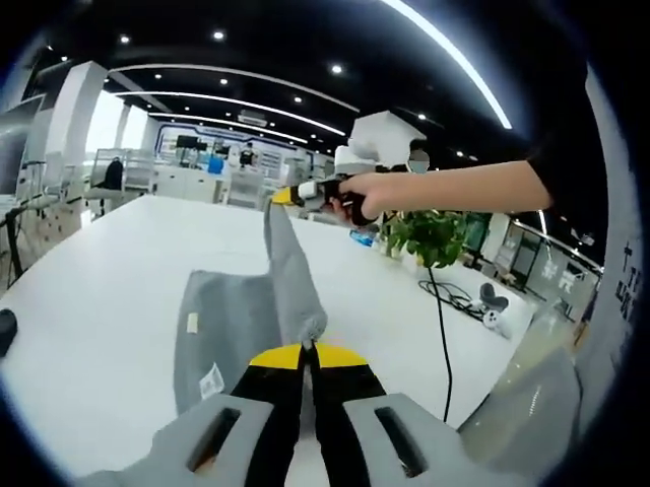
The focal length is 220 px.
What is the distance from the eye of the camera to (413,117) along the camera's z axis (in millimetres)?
3169

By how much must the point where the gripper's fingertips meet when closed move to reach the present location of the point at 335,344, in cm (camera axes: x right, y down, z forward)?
(3.2, 11.1, 20.5)

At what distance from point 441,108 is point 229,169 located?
11.411 ft

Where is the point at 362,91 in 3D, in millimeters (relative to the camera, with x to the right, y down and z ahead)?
(769, -2676, 2959)

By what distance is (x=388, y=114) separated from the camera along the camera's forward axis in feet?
9.88

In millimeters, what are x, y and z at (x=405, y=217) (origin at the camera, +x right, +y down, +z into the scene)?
(383, -127, 877)

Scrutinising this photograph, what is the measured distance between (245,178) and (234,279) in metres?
2.54

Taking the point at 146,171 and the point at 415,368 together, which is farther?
the point at 146,171

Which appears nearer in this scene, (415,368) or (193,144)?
(415,368)

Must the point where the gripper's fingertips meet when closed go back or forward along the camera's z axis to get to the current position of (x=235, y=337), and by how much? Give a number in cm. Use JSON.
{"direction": "forward", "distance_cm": 15.4}

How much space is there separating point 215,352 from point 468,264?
6.408ft

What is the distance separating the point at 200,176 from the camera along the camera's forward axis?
231.9 centimetres

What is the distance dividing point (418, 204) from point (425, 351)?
11.68 inches

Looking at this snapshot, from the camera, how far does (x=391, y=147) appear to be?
10.288ft

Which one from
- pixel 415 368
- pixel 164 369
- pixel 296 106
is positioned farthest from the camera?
pixel 296 106

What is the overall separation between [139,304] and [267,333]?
22.0cm

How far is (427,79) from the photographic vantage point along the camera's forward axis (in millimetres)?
2022

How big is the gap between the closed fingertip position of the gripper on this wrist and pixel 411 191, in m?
0.21

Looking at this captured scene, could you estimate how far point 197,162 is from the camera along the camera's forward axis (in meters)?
4.84

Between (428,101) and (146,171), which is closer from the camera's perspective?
(146,171)

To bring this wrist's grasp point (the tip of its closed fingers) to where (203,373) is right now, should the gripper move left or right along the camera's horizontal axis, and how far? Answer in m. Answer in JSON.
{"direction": "left", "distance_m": 0.133}

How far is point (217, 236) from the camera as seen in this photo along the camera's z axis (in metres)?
0.63

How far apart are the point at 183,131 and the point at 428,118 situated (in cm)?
655.8

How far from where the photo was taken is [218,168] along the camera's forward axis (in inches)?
119.46

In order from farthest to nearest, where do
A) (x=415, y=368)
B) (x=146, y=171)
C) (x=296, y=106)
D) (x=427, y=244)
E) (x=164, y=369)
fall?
(x=296, y=106)
(x=146, y=171)
(x=427, y=244)
(x=415, y=368)
(x=164, y=369)

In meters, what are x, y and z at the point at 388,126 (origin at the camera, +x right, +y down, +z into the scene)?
(1.188, -2.018, 3.065)

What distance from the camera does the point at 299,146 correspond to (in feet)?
19.35
